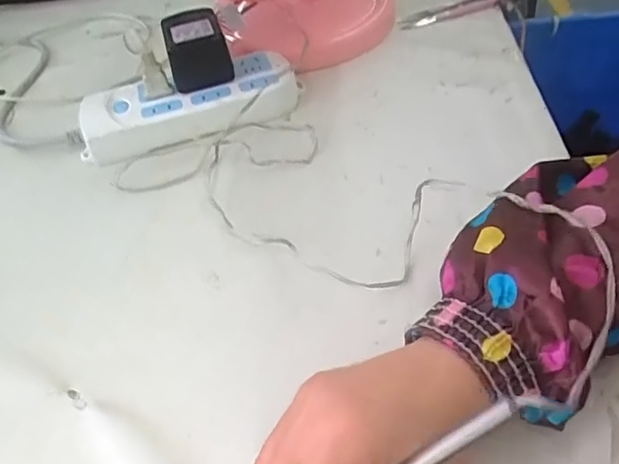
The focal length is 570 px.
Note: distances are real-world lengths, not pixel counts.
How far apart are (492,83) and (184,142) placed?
0.270 metres

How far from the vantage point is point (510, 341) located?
0.251m

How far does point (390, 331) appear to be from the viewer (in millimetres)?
331

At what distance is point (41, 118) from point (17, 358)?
0.275 m

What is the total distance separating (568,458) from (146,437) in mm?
206

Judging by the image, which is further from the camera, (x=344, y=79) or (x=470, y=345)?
(x=344, y=79)

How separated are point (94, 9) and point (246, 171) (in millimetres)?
441

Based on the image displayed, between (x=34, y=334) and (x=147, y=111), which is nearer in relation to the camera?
(x=34, y=334)

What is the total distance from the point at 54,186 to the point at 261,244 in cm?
18.3

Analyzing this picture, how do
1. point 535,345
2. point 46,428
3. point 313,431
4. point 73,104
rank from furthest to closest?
1. point 73,104
2. point 46,428
3. point 535,345
4. point 313,431

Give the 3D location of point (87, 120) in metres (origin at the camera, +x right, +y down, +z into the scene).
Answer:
(-0.184, -0.093, 0.476)

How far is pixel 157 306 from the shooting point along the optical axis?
356mm

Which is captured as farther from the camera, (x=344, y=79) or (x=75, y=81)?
(x=75, y=81)

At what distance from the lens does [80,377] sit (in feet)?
1.084

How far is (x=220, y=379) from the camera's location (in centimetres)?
31.6

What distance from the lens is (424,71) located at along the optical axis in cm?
51.3

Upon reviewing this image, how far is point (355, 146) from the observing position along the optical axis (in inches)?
17.74

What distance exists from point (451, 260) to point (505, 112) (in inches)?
8.59

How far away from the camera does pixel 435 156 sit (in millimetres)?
431

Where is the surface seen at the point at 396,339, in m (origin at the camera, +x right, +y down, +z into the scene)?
(0.050, 0.061, 0.329)

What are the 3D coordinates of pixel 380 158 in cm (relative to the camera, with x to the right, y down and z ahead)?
(5.4, -5.6, 43.6)

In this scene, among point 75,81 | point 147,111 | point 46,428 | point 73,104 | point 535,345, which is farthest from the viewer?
point 75,81

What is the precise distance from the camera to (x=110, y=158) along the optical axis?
1.562ft
